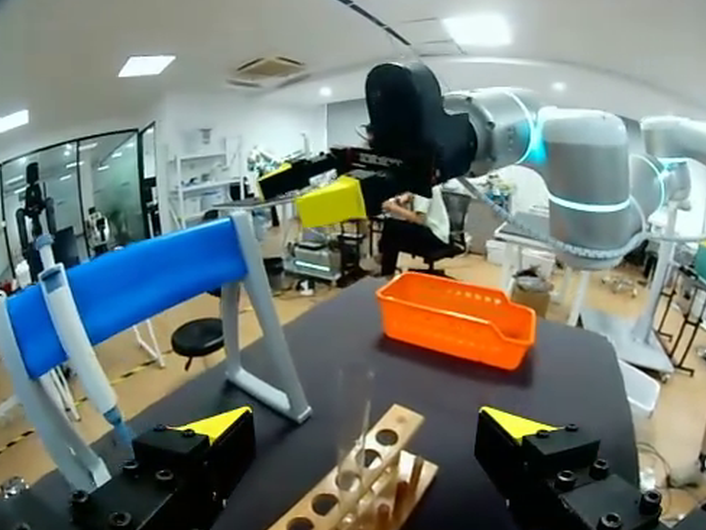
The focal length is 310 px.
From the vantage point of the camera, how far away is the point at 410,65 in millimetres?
205

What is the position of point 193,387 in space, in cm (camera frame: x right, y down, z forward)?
(-26.4, 19.2, 42.4)

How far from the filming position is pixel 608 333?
1.671 m

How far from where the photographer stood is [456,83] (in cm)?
396.6

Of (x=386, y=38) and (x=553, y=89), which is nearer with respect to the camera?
(x=386, y=38)

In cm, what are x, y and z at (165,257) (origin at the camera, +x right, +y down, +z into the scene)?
(-17.9, -1.2, 25.5)

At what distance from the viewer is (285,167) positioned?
0.257 meters

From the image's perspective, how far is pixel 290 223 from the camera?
5563 mm

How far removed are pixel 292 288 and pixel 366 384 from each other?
8.870 feet

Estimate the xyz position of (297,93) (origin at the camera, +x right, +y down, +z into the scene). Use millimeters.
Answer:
(-1008, -3119, 4872)

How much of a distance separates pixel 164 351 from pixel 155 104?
4.189 meters

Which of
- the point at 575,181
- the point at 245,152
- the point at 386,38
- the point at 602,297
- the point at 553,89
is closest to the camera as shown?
the point at 575,181

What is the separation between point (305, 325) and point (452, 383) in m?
0.318

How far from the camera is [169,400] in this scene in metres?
0.390

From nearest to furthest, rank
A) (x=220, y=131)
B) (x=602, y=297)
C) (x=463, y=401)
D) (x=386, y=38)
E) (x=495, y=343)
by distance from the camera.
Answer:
(x=463, y=401), (x=495, y=343), (x=602, y=297), (x=386, y=38), (x=220, y=131)

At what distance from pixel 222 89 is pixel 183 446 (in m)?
5.385

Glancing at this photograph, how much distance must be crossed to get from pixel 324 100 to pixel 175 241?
6.424 metres

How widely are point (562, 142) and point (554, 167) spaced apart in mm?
31

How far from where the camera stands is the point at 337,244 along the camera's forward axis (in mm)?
2908

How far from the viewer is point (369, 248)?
3319 mm

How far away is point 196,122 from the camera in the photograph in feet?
13.238

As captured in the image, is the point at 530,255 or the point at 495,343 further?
the point at 530,255

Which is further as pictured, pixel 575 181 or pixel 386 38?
pixel 386 38
